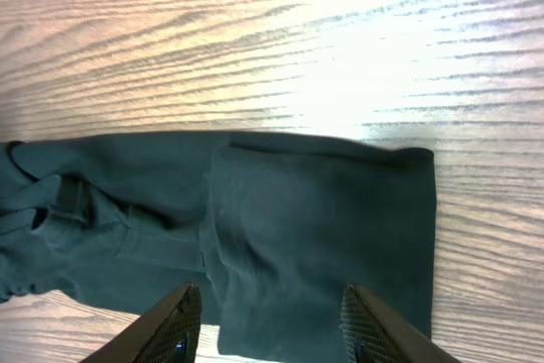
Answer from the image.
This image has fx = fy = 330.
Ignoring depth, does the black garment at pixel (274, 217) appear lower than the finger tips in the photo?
No.
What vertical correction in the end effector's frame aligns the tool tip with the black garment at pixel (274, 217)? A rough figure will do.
The gripper should go 4 centimetres down.
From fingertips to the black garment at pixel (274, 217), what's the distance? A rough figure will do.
13 centimetres, roughly.
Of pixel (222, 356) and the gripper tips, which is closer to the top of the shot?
The gripper tips are nearer the top of the shot than pixel (222, 356).
